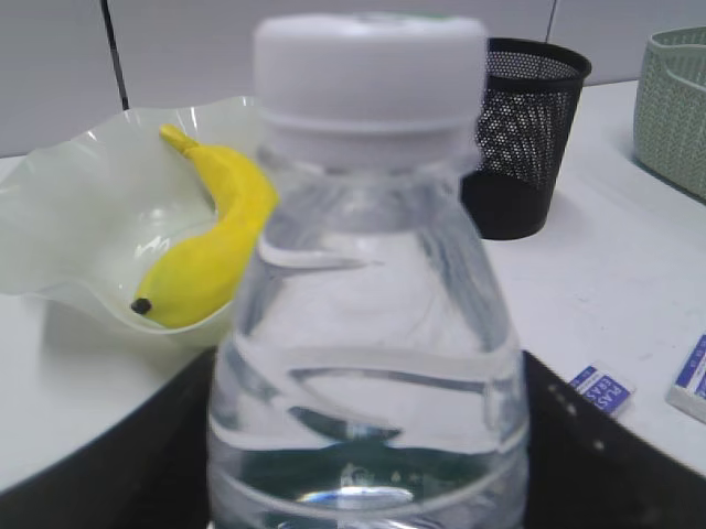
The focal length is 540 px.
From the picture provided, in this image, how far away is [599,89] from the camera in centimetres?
56.4

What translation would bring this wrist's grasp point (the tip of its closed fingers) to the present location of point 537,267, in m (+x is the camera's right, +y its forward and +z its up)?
(0.104, 0.196, 0.022)

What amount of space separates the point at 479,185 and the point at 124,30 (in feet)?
0.92

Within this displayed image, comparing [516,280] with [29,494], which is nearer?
[29,494]

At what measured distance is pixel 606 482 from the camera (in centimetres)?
7.3

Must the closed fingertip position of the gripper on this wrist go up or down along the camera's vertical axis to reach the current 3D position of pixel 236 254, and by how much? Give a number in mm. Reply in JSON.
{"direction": "up", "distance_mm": 31}

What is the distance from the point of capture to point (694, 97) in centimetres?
35.8

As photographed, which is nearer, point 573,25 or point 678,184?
point 678,184

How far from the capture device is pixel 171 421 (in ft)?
0.29

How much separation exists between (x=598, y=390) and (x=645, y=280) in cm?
10.9

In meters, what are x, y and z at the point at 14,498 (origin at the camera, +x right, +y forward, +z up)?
(-0.041, 0.066, -0.031)

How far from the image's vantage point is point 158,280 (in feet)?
0.68

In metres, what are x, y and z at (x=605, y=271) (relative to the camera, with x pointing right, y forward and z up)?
(0.145, 0.315, -0.016)

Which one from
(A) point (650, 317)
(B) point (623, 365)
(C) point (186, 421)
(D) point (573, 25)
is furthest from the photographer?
(D) point (573, 25)

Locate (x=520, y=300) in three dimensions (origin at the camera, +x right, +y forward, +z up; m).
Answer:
(0.090, 0.292, -0.030)

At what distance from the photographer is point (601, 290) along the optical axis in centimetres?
30.1

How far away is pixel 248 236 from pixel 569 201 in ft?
0.77

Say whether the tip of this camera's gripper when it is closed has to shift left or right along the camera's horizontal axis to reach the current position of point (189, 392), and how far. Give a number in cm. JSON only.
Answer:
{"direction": "left", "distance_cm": 3.2}

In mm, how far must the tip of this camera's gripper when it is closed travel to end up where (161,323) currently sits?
115

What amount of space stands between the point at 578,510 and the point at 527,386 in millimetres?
24

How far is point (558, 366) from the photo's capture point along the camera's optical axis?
25.5 cm

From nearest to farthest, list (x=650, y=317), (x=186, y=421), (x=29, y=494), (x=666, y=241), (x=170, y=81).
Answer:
1. (x=29, y=494)
2. (x=186, y=421)
3. (x=650, y=317)
4. (x=666, y=241)
5. (x=170, y=81)

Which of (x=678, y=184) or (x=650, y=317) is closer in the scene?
(x=650, y=317)

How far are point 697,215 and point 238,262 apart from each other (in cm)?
30.9

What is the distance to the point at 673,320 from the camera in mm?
282

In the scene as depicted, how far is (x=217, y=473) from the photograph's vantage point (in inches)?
3.48

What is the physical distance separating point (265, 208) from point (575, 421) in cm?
22.6
